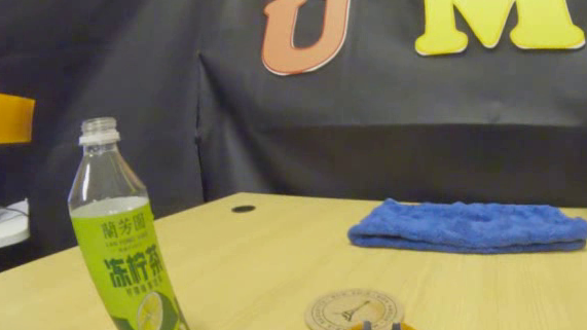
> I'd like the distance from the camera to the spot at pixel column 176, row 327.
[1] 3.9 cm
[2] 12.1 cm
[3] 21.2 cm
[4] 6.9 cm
[3] 21.2 cm
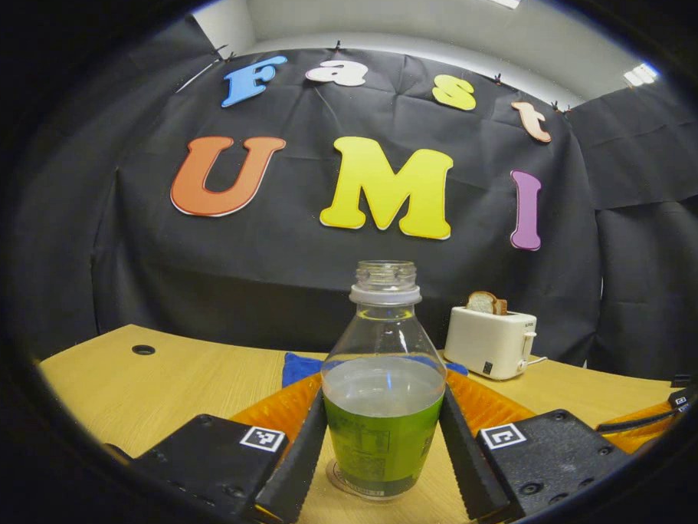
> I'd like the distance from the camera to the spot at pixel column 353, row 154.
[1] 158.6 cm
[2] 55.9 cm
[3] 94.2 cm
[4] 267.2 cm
[2] 55.9 cm
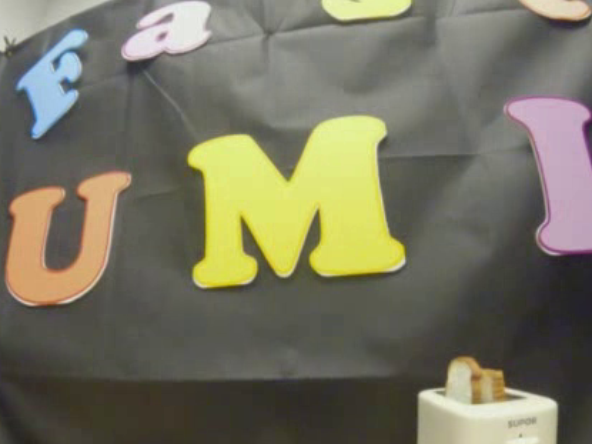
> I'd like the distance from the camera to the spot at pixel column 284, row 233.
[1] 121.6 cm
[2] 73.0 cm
[2] 73.0 cm
